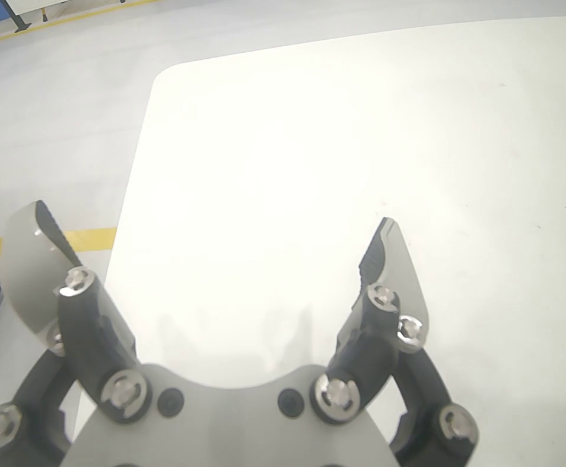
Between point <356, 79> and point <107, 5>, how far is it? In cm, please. 334.7 centimetres
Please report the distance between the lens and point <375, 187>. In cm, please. 33.3 centimetres
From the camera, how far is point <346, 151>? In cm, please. 36.1 centimetres
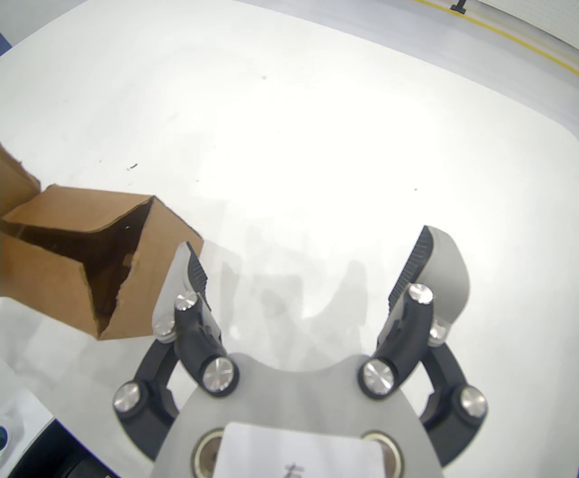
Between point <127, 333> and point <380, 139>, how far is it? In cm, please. 30.4 centimetres
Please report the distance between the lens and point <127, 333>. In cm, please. 12.3 centimetres
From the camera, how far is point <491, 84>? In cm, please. 144.0 centimetres
